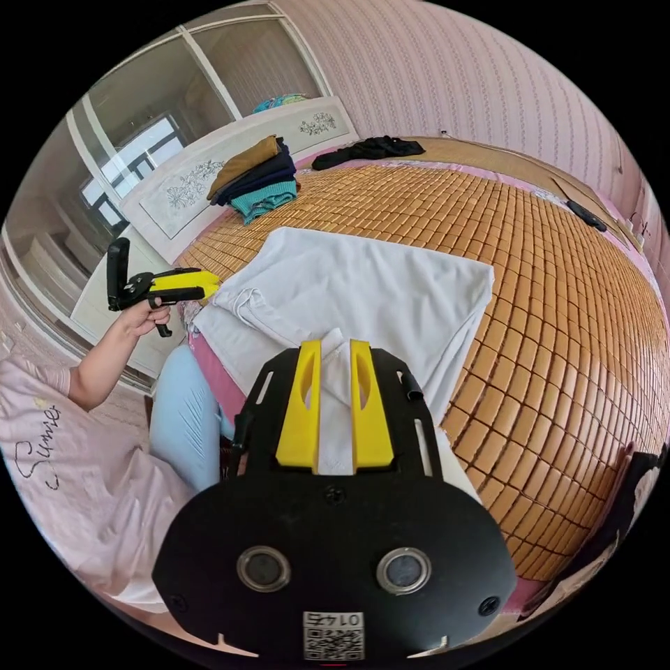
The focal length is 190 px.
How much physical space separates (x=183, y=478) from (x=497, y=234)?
0.757 meters

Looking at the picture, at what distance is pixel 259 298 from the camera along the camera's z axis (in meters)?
0.303

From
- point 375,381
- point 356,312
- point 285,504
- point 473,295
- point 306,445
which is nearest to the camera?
point 285,504

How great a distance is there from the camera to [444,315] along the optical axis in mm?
183

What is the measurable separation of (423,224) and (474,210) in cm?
13.2

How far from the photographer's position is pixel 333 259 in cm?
29.7

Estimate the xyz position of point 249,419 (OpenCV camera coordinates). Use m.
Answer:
(-0.034, 0.030, 0.069)

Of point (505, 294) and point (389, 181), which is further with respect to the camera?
point (389, 181)

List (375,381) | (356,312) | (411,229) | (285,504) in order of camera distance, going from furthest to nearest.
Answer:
(411,229), (356,312), (375,381), (285,504)

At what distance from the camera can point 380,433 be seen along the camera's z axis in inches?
2.56

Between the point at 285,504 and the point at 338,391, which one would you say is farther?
the point at 338,391

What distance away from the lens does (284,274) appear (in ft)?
1.055

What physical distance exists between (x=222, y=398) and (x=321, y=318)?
0.632 feet

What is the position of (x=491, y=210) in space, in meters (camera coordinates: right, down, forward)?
(0.324, -0.272, 0.274)

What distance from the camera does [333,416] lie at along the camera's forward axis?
186 millimetres

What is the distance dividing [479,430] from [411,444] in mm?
137

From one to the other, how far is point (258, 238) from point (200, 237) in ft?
2.124

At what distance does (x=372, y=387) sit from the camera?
0.082 meters

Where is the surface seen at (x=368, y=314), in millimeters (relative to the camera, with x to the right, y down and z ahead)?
(38, -31, 228)

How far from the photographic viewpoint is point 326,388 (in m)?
0.201

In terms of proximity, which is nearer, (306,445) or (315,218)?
(306,445)

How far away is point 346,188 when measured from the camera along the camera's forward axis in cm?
49.2

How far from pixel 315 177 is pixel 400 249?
73.7 cm
